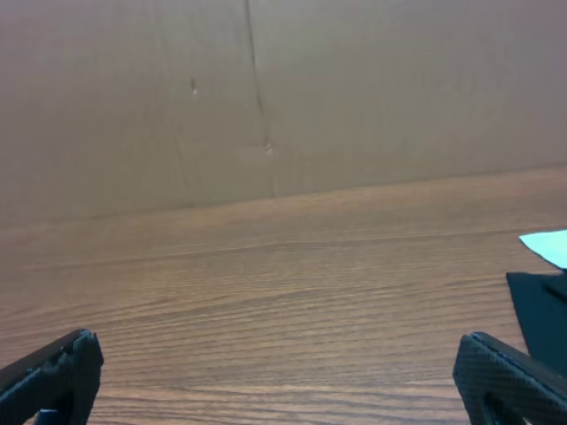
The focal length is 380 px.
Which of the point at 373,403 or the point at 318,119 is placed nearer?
the point at 373,403

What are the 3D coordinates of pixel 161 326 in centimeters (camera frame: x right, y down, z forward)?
(-12.7, 11.8, 39.6)

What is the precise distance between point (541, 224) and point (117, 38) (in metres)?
0.630

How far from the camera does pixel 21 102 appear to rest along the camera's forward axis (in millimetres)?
625

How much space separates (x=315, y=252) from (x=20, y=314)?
36.8cm

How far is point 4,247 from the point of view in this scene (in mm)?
655

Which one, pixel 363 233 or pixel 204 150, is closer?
pixel 363 233

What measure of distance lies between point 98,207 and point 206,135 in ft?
0.837

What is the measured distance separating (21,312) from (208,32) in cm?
45.2

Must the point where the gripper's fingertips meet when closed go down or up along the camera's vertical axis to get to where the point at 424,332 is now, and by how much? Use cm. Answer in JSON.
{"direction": "down", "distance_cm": 6.9}

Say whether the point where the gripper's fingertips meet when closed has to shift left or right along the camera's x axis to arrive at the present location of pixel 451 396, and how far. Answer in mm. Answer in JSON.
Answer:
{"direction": "right", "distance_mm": 122}

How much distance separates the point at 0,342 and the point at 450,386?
0.455 meters

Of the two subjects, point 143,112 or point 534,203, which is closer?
point 534,203

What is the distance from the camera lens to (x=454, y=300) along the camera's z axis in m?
0.360

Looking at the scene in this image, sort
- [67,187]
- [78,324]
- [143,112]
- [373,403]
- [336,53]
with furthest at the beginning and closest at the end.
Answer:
[67,187], [143,112], [336,53], [78,324], [373,403]

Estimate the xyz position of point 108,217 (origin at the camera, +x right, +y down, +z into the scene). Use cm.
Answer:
(-31.9, 1.0, 69.1)

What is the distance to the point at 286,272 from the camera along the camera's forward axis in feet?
1.467

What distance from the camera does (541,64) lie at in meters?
0.538

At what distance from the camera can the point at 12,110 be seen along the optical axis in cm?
63.2

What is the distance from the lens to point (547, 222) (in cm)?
45.0

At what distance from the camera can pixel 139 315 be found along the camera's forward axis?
0.419 metres

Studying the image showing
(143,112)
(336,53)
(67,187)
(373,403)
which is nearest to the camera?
(373,403)

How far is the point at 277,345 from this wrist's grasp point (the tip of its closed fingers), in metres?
0.265

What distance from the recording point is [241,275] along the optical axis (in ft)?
1.493

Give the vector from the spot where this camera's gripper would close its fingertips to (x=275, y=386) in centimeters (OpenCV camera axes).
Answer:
(-0.5, 10.5, 21.2)

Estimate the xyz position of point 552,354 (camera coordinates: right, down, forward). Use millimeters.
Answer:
(201, 106, 287)

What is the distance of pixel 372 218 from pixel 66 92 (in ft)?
1.716
